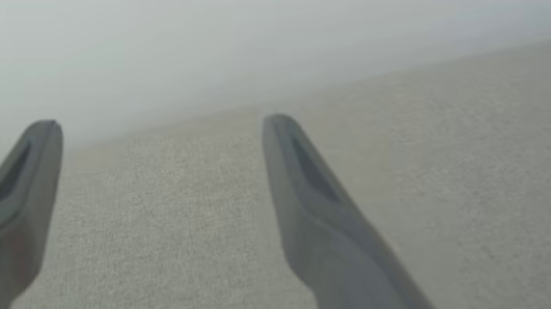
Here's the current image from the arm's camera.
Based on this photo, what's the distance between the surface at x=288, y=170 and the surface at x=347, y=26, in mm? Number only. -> 539
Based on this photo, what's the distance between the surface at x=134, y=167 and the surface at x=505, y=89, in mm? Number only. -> 296
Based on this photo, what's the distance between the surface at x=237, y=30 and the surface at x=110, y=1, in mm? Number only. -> 147
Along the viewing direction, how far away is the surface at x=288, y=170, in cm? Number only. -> 9.3
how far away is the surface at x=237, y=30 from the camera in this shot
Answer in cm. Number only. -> 57.1
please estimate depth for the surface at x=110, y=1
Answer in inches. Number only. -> 20.3
